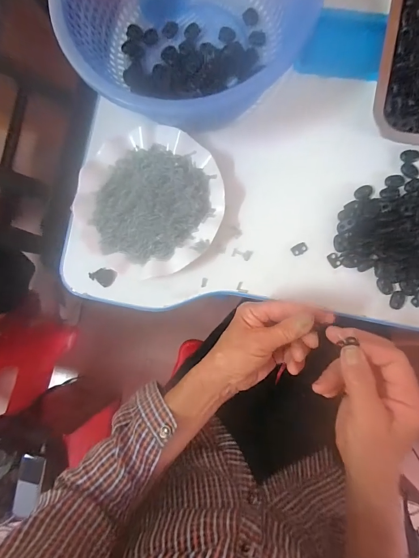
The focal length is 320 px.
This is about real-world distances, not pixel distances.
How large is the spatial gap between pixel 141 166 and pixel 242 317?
0.742 feet

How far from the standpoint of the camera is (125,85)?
428 mm

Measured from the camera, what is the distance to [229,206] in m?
0.407

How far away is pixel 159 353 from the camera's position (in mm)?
1158

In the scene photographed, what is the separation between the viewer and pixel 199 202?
1.260 ft

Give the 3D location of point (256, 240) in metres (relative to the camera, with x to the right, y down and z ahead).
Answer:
(0.059, -0.049, 0.406)

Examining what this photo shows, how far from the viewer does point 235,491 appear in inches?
14.50

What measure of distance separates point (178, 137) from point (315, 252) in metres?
0.222

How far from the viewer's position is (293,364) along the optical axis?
0.319 m

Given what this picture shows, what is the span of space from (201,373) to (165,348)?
2.759ft

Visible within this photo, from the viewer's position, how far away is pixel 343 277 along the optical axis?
38.7 cm

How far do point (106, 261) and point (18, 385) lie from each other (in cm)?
71.4

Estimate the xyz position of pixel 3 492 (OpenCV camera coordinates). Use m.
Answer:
(-0.433, 0.447, 0.671)

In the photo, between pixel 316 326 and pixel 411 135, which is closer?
pixel 316 326

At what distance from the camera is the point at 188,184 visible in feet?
1.254

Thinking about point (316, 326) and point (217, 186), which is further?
point (217, 186)

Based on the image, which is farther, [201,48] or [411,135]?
[201,48]

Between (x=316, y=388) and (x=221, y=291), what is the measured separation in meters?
0.159

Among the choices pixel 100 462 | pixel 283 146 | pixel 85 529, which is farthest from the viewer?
pixel 283 146

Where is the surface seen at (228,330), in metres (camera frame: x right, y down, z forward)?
(0.020, 0.056, 0.345)

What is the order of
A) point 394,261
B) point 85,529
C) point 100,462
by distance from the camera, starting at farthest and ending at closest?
point 394,261 → point 100,462 → point 85,529

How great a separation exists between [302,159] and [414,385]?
0.940ft

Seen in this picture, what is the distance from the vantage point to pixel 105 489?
32.5 cm
